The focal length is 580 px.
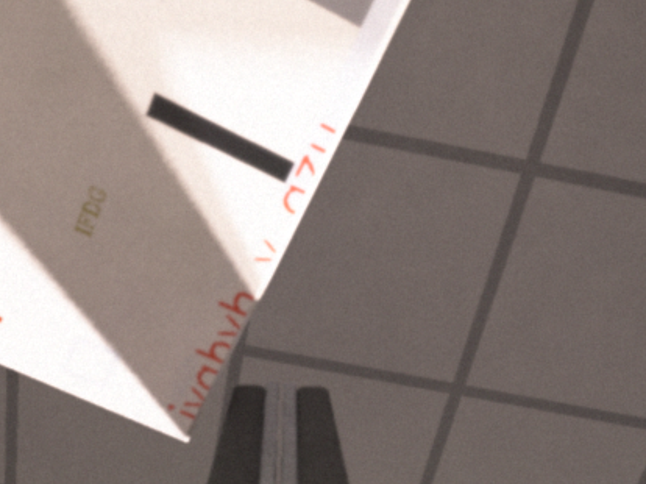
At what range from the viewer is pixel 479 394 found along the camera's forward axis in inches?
5.94

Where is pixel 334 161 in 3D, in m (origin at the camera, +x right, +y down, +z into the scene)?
(0.002, -0.018, 0.134)

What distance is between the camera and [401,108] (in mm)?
132

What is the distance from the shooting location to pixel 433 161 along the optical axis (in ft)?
0.442

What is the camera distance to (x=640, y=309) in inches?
5.73

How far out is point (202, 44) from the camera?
79 mm

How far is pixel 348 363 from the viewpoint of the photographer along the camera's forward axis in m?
0.148

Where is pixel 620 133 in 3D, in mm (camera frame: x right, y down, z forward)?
(64, -23, 134)

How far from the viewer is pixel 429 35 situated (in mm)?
128

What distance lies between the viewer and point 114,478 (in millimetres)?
156

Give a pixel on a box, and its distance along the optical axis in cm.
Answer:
(56, 99), 8.0 cm
